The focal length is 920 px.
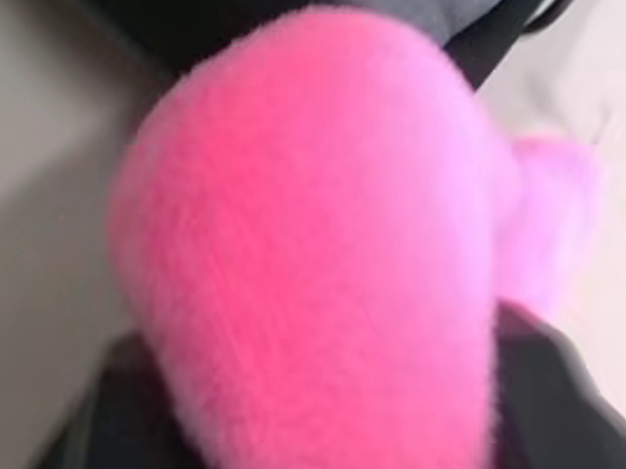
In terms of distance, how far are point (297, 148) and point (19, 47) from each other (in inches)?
2.42

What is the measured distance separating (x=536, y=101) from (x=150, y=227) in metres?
0.13

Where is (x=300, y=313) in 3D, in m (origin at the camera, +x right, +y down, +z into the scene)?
(-0.001, 0.006, 0.065)

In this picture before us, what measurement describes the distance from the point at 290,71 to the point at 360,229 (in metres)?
0.01

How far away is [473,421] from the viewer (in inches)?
2.58

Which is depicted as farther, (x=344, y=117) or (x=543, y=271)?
(x=543, y=271)

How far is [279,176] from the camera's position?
0.224ft

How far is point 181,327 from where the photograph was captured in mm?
66

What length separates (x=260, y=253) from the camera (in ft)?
0.22

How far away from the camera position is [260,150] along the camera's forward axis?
0.07 m

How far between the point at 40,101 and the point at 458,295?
6.8 cm

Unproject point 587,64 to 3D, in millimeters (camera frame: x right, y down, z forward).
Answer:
(55, -34, 195)

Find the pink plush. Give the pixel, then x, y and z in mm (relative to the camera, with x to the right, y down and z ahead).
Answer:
[339,395], at (2, 11, 64)

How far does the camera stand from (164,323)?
0.07 metres

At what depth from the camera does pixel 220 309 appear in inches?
2.56

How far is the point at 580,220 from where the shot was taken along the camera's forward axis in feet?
0.39
